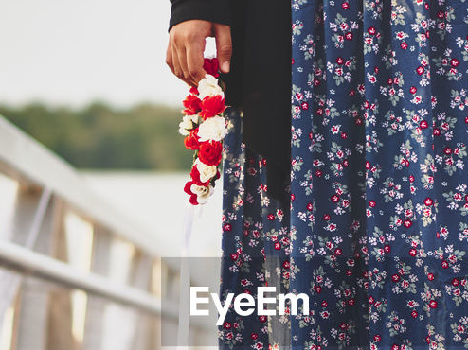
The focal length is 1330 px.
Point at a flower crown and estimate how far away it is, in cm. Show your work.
Pixel: (204, 131)
Opposite edges: (198, 204), (208, 58)
Size in the image = sqrt((208 - 198)^2 + (204 - 58)^2) = 146 px
True size: about 18.6 cm
Depth = focal length * true size / size in the image = 1330 * 18.6 / 146 = 169.4 cm
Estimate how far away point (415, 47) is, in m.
1.62
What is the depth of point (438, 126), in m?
1.64
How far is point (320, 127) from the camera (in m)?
1.65
